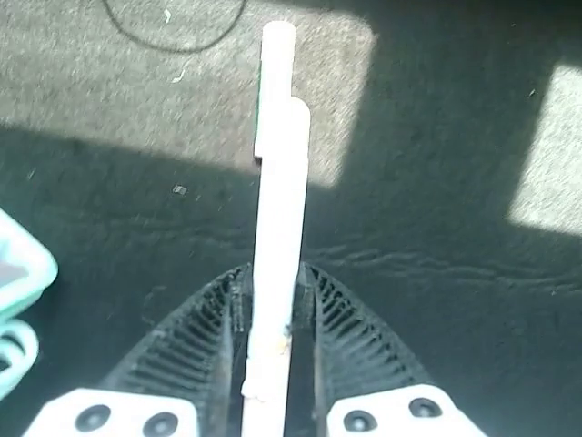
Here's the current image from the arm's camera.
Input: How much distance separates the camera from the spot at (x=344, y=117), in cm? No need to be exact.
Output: 29
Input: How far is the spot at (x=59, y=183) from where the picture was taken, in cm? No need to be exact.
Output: 27
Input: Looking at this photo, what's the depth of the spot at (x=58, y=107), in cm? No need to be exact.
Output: 27
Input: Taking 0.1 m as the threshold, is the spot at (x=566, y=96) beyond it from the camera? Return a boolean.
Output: True
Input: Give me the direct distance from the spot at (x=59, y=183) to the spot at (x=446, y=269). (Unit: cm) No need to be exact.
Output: 27
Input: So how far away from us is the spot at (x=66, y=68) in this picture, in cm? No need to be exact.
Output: 27
